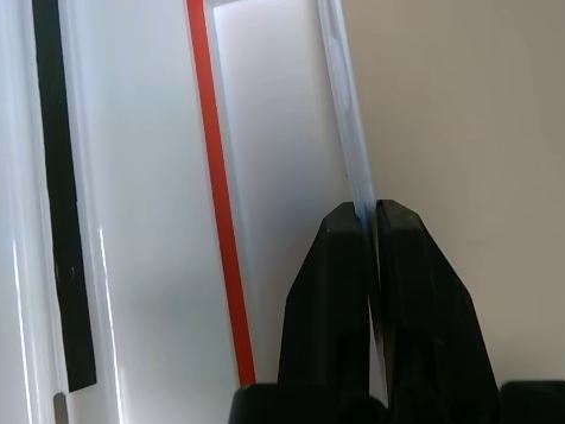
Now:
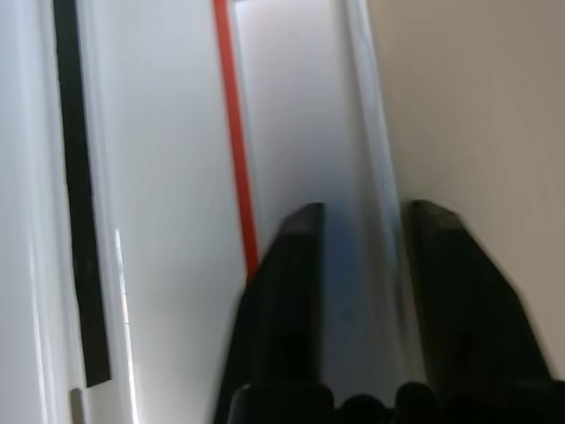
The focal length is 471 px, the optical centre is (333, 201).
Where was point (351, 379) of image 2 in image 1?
hidden
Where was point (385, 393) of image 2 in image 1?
out of view
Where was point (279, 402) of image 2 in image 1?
on the gripper
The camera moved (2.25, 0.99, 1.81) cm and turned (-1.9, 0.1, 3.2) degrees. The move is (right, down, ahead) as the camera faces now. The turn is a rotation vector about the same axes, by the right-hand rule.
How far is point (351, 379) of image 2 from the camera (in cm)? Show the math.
In image 1: hidden, so can't triangulate
Depth by eye ~ 11.7 cm
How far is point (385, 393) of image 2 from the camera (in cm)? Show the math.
In image 1: out of view, so can't triangulate
Depth by eye ~ 11.6 cm
